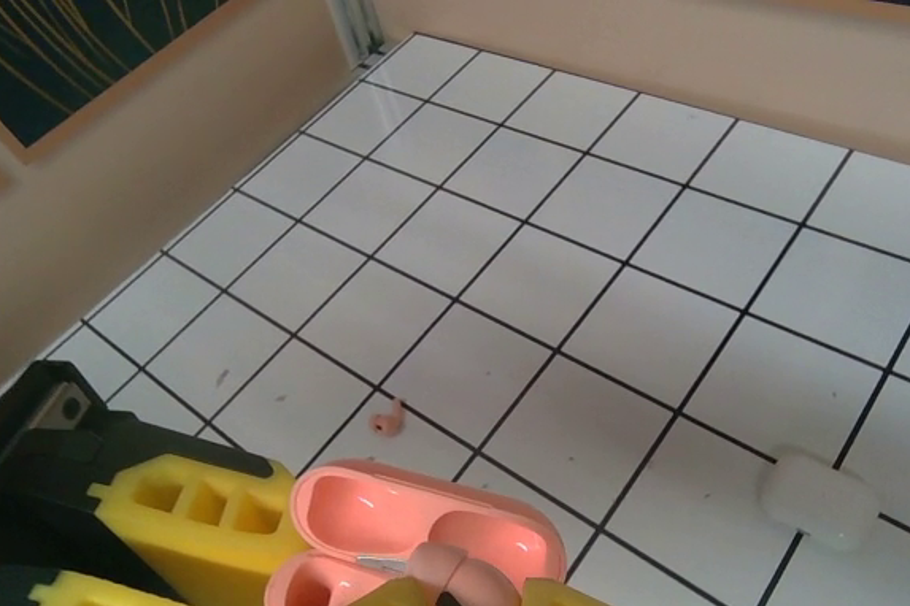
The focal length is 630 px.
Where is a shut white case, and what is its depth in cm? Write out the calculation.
Position in the image: (820, 500)
Opposite edges: (801, 532), (833, 470)
Apparent size = √((833 − 801)² + (532 − 470)²) = 70 px
Real size ≈ 4.3 cm
Distance = focal length × real size / apparent size = 630 × 4.3 / 70 = 38.7 cm
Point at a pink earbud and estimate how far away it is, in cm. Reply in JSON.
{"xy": [470, 603], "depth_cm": 8.6}
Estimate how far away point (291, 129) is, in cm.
69.8
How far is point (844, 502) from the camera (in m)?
0.36
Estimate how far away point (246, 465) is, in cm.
15.2
